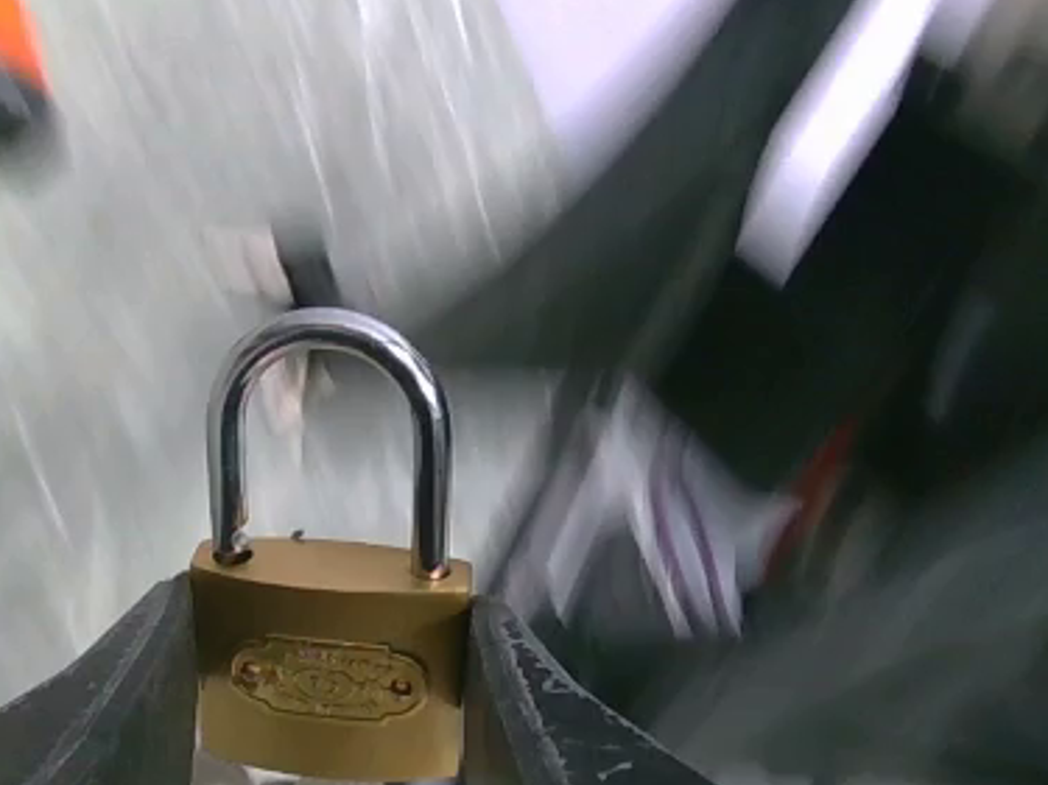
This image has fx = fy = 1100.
### I'm wondering whether the brass padlock is less wide than 60 millimetres.
[A] Yes [B] No
[A]

